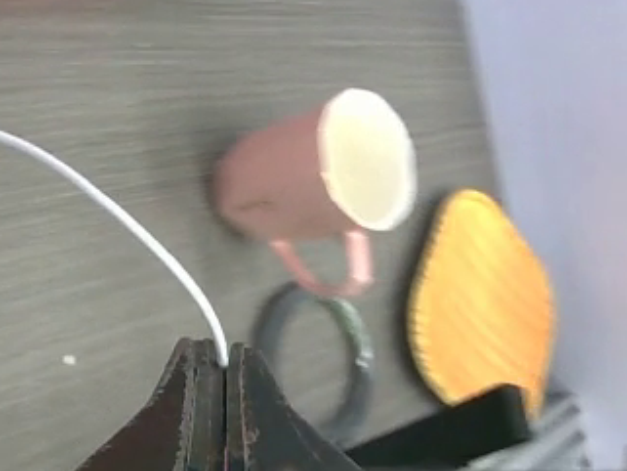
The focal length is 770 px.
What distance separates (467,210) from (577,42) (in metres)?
0.22

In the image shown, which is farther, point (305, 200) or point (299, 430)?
point (305, 200)

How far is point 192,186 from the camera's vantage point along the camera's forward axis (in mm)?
498

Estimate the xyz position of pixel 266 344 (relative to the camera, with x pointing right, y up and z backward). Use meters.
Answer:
(-0.032, -0.074, -0.515)

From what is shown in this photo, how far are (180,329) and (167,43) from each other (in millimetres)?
186

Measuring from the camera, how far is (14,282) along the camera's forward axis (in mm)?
397

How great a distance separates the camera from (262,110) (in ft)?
1.82

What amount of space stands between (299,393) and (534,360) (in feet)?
0.98

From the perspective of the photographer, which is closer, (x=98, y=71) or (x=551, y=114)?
(x=98, y=71)

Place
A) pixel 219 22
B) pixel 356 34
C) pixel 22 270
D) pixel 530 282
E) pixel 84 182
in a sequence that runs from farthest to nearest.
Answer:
pixel 530 282
pixel 356 34
pixel 219 22
pixel 84 182
pixel 22 270

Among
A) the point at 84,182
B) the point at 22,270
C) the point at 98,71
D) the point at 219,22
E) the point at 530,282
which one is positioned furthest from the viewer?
the point at 530,282

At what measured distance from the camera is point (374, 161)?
45.9cm

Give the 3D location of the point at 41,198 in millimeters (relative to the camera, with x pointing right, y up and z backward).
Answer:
(-152, 21, -417)

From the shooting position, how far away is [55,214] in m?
0.42

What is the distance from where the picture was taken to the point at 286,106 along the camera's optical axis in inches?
22.69

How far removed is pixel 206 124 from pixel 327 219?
0.12 metres

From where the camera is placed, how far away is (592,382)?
0.83 m

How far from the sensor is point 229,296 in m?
0.51

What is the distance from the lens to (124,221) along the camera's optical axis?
444 mm

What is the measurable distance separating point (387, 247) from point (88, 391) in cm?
29.9

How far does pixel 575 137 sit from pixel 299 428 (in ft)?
2.47

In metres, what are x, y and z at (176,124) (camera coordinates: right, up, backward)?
(-0.090, 0.072, -0.496)

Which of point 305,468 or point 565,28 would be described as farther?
point 565,28
